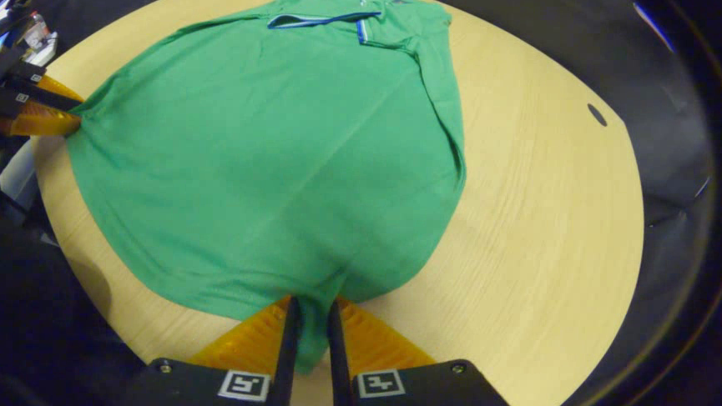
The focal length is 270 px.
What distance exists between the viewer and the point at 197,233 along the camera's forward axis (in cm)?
14.4

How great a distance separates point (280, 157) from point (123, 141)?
0.498 feet

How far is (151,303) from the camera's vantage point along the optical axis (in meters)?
0.12

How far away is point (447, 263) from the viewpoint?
16.7cm

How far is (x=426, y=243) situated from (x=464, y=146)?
103 mm

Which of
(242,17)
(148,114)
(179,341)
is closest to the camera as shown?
(179,341)

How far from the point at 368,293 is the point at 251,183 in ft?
0.36

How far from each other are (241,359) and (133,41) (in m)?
0.50

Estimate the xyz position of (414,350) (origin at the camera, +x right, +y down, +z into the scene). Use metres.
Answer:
(0.025, 0.067, 0.092)

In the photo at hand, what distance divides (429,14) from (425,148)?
0.35 metres

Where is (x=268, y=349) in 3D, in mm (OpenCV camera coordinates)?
(-33, 66, 85)

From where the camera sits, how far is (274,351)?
0.278 feet

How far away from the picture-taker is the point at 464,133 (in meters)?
0.22

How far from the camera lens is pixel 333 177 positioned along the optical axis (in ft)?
0.58

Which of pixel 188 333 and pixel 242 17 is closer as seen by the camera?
pixel 188 333

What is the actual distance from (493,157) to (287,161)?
17.3 centimetres

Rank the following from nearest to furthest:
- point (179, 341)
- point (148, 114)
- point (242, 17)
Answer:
point (179, 341) < point (148, 114) < point (242, 17)

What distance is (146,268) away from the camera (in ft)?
0.41

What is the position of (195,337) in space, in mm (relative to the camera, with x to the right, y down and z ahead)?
(-94, 95, 119)

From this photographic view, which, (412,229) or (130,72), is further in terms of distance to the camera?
(130,72)

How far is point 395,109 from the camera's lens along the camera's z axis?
0.21 m

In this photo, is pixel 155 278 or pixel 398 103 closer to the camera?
pixel 155 278

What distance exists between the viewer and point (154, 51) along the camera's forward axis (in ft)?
0.70
